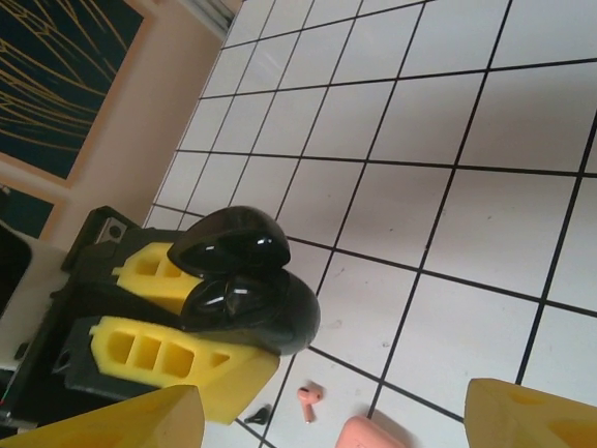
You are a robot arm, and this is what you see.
Q: How far forward along the approach axis does the pink earbud at (307, 397) sit relative to the gripper's fingertips?
1) 0.06 m 2) 0.03 m 3) 0.20 m 4) 0.11 m
A: 3)
Q: How far would the fingers have to move in a straight line to touch the black earbud at (259, 417)?
1) 0.34 m 2) 0.18 m 3) 0.63 m 4) 1.18 m
A: 1)
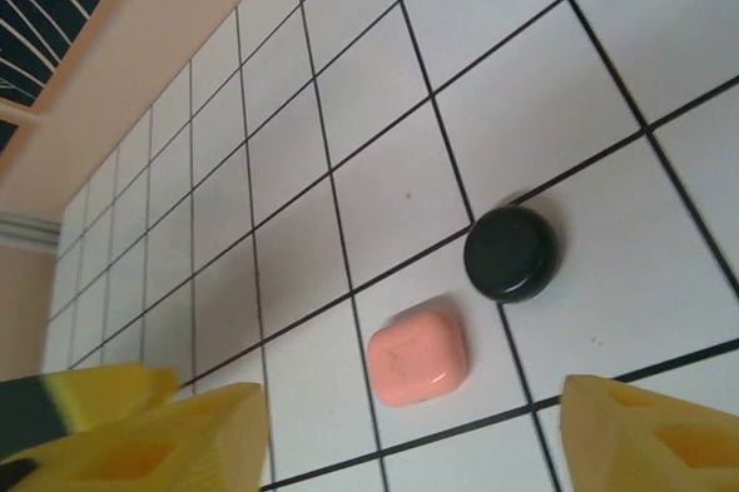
Q: How far forward along the approach axis does the round black case at (512, 253) sit relative to the gripper's fingertips?
1) 0.14 m 2) 0.09 m
A: 1)
Q: How far would the fingers have to move in a straight line to touch the pink case at (418, 356)?
1) 0.32 m 2) 0.17 m
A: 2)
